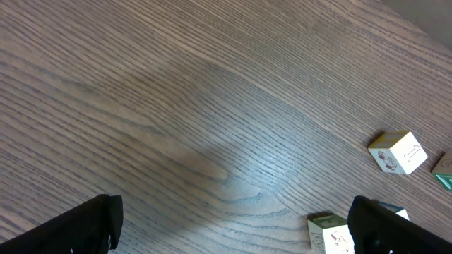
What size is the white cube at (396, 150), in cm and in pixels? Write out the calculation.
Physical span: about 4.4 cm
Opposite edges: (385, 134), (411, 172)
Apparent span = sqrt((411 - 385)^2 + (172 - 134)^2) = 46 px
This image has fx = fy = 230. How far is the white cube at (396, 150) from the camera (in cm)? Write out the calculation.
Distance = focal length * physical span / apparent span = 230 * 4.4 / 46 = 22.0 cm
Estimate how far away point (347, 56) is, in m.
0.252
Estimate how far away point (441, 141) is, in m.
0.258
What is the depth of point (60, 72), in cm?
20.9
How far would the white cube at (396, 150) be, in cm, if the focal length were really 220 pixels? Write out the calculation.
Distance = focal length * physical span / apparent span = 220 * 4.4 / 46 = 21.0 cm
